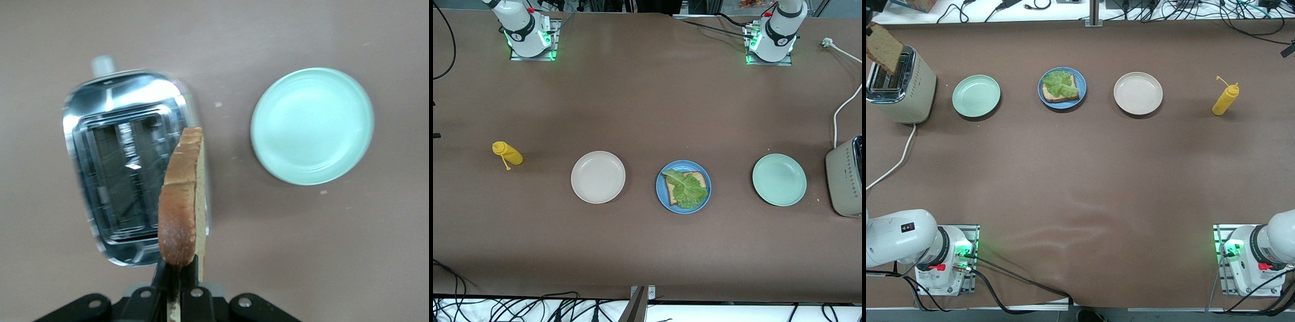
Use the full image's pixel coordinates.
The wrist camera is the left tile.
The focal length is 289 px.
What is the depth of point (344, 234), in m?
0.548
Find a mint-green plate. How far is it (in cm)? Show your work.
Location: (312, 125)
Endpoints: (250, 126), (374, 126)
Apparent span = 374 - 250 = 124 px
True span ≈ 20.7 cm
Distance from the camera = focal length * true span / apparent span = 289 * 20.7 / 124 = 48.2 cm
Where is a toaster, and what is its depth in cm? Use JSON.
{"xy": [128, 177], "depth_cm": 35.6}
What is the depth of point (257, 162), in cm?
52.6
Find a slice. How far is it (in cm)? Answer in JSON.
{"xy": [180, 203], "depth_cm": 14.4}
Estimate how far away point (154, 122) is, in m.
0.344
